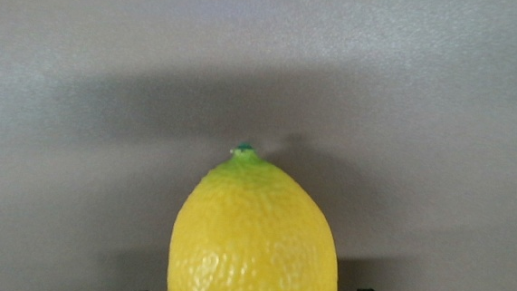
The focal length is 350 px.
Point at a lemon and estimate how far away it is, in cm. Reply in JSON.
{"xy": [252, 276], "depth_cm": 10.8}
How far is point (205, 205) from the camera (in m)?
0.119
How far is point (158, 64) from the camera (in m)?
0.148
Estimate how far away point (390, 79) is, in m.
0.142
